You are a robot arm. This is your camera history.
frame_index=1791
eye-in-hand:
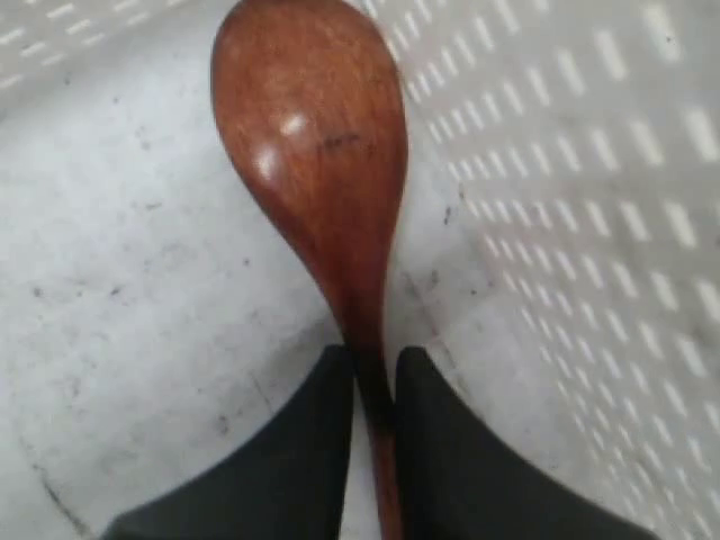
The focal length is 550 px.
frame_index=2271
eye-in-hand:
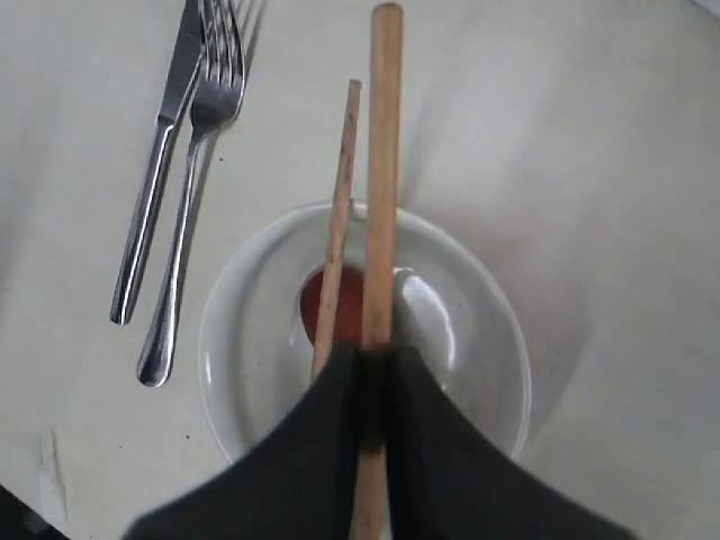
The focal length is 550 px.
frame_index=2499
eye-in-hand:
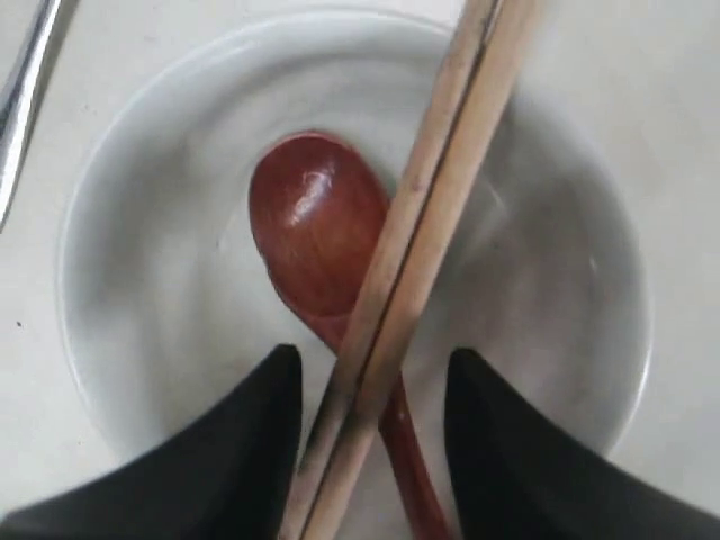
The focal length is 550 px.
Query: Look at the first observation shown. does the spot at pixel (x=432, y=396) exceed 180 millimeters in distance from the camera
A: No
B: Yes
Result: A
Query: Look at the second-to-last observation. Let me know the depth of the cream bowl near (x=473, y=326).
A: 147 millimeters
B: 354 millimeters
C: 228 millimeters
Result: C
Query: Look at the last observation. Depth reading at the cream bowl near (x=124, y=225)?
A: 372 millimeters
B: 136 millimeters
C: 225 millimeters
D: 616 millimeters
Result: B
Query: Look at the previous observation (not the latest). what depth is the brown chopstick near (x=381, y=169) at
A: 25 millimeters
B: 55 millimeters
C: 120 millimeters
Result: C
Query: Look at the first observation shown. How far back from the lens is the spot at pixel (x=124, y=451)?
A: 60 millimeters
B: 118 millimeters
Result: B
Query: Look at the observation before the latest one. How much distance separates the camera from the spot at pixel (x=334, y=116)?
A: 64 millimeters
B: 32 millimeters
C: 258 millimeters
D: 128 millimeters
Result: C
